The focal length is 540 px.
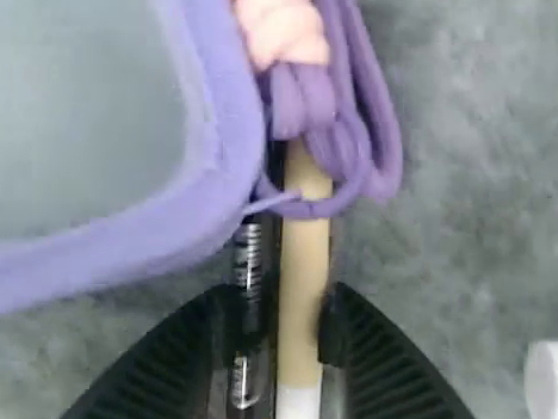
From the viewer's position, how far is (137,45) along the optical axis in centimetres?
12.5

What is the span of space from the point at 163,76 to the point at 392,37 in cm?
5.3

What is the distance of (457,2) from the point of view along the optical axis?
0.117 m

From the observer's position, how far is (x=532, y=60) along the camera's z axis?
117 mm

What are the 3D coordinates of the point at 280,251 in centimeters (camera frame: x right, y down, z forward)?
(0.0, 0.9, 11.9)

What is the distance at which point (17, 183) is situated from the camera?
132 mm

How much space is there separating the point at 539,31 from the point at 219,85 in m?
0.072

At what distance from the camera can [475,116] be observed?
119mm

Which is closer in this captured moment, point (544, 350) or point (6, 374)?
point (544, 350)

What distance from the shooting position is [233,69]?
102 mm

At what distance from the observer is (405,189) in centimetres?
12.3

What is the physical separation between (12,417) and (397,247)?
0.351 ft

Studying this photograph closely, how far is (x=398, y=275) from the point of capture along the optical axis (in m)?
0.126

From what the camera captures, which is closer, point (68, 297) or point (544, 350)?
point (544, 350)

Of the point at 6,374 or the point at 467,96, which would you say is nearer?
the point at 467,96

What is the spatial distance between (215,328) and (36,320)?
5.3cm

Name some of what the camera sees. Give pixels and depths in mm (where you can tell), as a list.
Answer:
- pink tassel [270,2]: 102 mm
- looped purple cord [335,134]

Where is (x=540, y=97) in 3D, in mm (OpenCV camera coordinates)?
(58, -25, 118)
